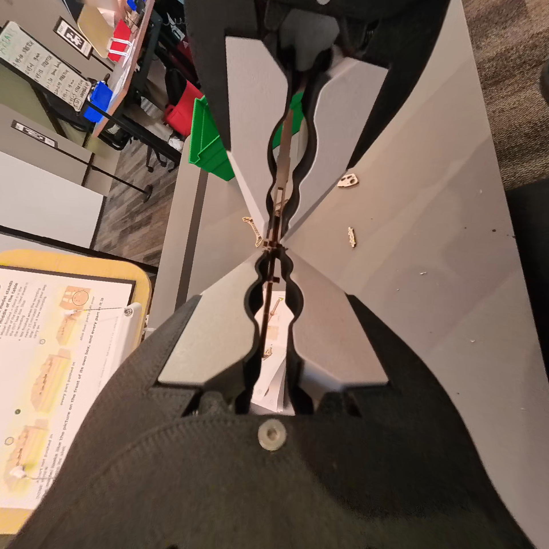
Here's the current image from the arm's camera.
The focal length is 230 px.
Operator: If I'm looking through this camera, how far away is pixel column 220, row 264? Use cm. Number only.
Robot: 51.5
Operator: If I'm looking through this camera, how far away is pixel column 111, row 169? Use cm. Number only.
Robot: 451.7
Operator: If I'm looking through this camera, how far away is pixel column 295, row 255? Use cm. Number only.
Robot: 12.2
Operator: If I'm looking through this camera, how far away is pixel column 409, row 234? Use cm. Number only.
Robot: 28.7
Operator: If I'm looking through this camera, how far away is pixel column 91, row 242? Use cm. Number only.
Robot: 400.5
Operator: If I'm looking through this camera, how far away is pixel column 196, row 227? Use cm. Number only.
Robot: 62.2
